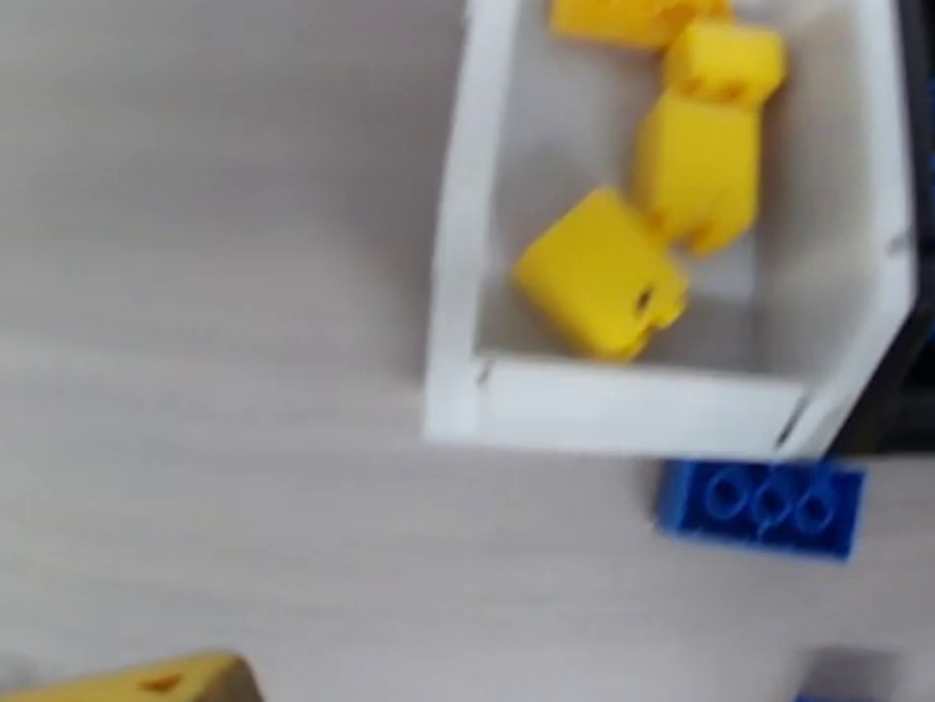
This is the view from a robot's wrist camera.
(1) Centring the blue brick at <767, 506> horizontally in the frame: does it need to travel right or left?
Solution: Left
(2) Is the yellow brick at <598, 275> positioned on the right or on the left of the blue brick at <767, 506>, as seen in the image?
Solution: Left
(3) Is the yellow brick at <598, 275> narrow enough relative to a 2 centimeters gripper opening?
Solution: No
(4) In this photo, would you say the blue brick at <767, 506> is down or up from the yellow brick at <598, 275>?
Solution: Down
